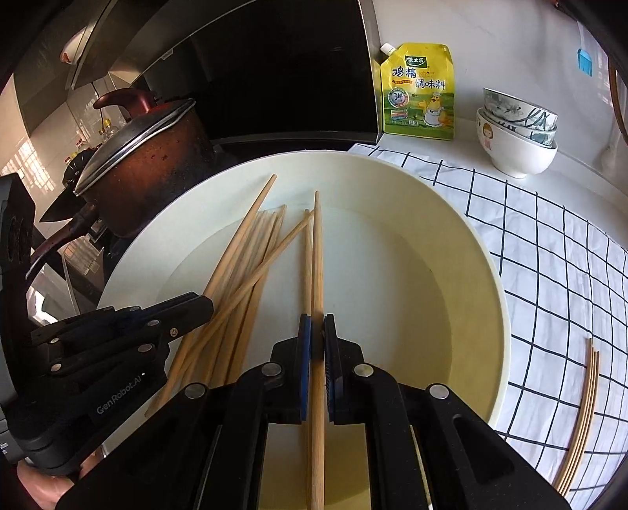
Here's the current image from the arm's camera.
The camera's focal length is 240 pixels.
<question>Who's farther from the camera here, the surface at (503,166) or the basin at (471,255)?</question>
<answer>The surface at (503,166)</answer>
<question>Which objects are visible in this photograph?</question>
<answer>Visible are black grippers, wooden chopsticks, a large round basin, a lidded pot, a yellow pouch, stacked bowls and a checked cloth.</answer>
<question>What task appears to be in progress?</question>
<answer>A gripper appears to be handling chopsticks in a basin, possibly to move them to or from the checked cloth.</answer>
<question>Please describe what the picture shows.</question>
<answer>The picture shows black grippers among wooden chopsticks in a pale basin on a kitchen counter, with more chopsticks lying on a checked cloth to the right.</answer>
